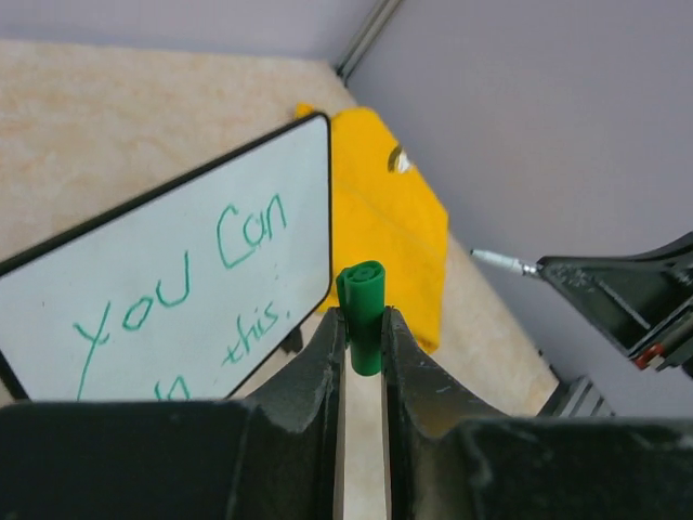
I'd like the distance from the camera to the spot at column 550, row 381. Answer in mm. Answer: 735 mm
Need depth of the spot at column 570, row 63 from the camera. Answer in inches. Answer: 26.6 in
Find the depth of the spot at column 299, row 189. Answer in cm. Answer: 40.9 cm
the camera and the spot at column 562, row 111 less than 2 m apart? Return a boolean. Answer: true
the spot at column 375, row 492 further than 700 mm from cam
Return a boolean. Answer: false
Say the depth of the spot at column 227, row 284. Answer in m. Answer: 0.363 m
